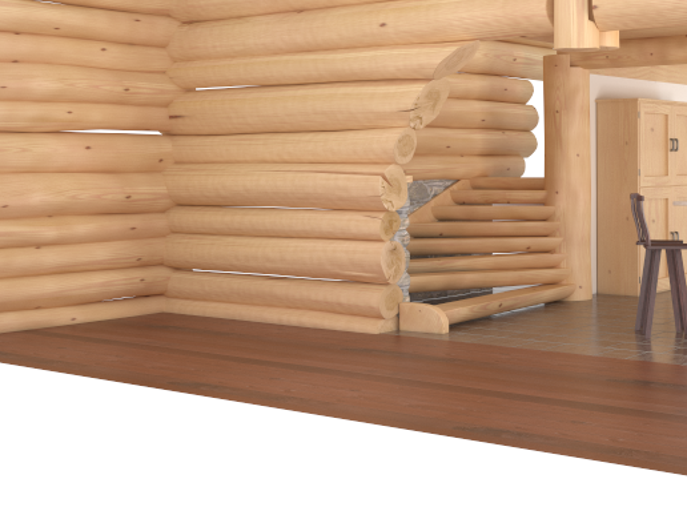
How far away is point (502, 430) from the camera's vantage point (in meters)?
7.23

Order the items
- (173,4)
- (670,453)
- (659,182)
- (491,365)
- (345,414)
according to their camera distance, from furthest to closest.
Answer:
(659,182) > (173,4) > (491,365) > (345,414) > (670,453)

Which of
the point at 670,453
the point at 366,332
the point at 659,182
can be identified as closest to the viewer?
the point at 670,453

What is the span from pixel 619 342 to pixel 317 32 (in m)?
4.23

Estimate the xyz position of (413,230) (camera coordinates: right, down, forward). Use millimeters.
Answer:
(809, -307, 13668)

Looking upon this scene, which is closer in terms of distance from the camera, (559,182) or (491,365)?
(491,365)

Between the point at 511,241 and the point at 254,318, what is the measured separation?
317 centimetres

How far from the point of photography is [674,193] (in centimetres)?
1470

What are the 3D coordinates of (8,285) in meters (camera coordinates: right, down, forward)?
(-3.25, 0.26, 11.96)

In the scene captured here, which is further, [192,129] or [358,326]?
[192,129]

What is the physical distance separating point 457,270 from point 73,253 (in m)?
4.06

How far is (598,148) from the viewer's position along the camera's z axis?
1433 cm

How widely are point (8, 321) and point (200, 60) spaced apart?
3.39 m

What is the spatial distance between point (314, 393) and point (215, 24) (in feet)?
18.3

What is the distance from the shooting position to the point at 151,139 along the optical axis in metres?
13.2

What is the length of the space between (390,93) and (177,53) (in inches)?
119

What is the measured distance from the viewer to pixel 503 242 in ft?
44.4

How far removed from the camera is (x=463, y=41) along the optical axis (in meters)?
10.7

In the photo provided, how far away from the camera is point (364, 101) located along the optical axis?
37.5 ft

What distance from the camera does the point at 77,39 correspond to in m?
12.4

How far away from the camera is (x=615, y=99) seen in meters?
14.1

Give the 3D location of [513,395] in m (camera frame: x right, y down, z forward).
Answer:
(1.19, 0.97, 8.27)

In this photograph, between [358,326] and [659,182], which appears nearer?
[358,326]
